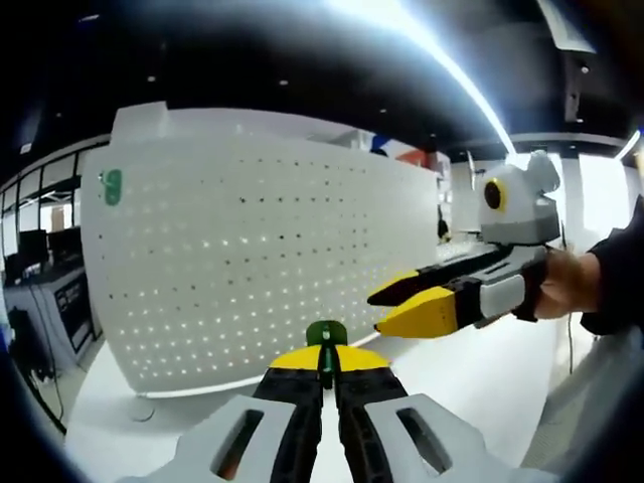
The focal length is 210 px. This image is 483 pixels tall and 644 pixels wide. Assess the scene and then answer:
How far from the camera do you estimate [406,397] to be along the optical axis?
5.1 cm

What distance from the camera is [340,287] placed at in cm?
35.3

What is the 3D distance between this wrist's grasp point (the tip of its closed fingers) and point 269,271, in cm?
17.7

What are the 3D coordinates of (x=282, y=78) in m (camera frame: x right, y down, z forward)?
(-0.506, -1.928, 1.889)

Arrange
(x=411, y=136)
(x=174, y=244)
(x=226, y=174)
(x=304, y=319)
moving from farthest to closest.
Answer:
(x=411, y=136)
(x=304, y=319)
(x=226, y=174)
(x=174, y=244)

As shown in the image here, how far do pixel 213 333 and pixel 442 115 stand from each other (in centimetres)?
405.9

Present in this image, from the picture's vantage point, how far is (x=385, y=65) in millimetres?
1760

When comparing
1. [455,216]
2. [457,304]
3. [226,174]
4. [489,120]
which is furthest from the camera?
[455,216]

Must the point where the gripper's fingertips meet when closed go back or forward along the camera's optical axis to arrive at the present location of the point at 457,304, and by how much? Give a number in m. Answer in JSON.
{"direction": "back", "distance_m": 0.018}

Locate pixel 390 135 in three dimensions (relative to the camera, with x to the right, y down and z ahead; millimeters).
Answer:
(1248, -2112, 3585)

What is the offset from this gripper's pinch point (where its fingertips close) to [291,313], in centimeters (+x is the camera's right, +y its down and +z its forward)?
(-5.0, 5.2, 18.4)

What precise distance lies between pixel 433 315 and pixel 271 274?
22.3 cm

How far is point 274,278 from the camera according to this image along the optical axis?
0.948ft

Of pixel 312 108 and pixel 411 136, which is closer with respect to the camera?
pixel 312 108

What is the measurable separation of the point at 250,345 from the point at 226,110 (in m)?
2.986

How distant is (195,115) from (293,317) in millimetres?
2948

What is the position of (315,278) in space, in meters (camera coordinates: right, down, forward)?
(-0.016, 0.050, 0.325)

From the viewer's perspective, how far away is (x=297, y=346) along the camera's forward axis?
0.319 m

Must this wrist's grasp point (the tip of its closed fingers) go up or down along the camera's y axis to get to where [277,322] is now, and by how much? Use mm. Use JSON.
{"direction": "down", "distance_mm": 64}

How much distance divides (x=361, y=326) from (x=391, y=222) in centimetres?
21.2

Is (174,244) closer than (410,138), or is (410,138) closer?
(174,244)

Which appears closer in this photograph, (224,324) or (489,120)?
(224,324)

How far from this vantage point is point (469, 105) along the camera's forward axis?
91.28 inches

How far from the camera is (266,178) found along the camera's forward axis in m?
0.267

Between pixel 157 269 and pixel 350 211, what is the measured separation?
300 mm

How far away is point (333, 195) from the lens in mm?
327

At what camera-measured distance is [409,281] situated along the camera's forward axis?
16.3 cm
